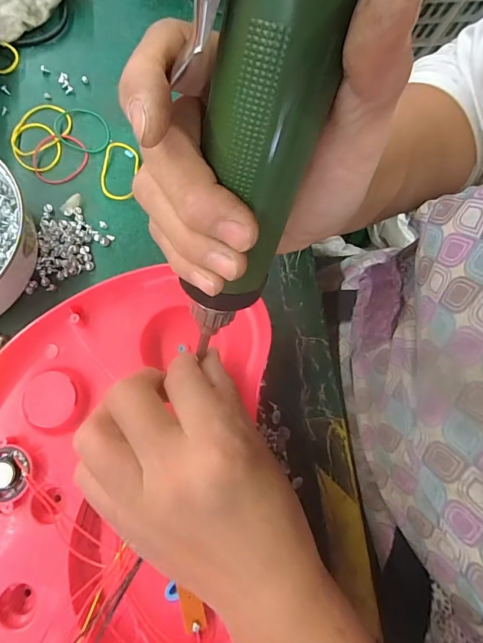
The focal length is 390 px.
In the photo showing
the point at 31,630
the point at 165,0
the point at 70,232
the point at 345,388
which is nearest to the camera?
the point at 31,630

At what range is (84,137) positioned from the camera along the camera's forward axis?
0.318 metres

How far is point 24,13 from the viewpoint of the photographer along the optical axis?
0.317 m

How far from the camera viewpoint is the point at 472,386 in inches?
7.25

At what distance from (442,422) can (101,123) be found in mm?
341

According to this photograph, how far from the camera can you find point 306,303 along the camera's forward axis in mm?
324

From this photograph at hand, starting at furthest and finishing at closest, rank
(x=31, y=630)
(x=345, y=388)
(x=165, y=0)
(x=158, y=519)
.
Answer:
(x=165, y=0)
(x=345, y=388)
(x=31, y=630)
(x=158, y=519)

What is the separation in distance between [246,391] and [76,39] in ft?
1.214

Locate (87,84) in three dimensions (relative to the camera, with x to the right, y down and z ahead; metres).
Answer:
(-0.149, -0.228, 0.329)

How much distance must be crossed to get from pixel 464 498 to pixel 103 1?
49.8 centimetres

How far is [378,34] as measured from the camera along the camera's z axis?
9.6 centimetres

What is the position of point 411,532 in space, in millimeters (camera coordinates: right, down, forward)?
(98, 124, 271)

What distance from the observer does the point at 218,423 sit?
18.0 centimetres

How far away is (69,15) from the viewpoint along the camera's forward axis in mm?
339

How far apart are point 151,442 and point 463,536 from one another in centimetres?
13.9

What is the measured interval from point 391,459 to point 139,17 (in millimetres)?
453

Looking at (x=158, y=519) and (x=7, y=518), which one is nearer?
(x=158, y=519)

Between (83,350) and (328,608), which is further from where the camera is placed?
(83,350)

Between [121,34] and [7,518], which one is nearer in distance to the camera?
[7,518]

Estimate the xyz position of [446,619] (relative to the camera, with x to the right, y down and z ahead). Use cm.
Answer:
(12.4, 18.4, 29.3)

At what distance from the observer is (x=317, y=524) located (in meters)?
0.292

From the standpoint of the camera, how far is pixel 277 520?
0.183 meters
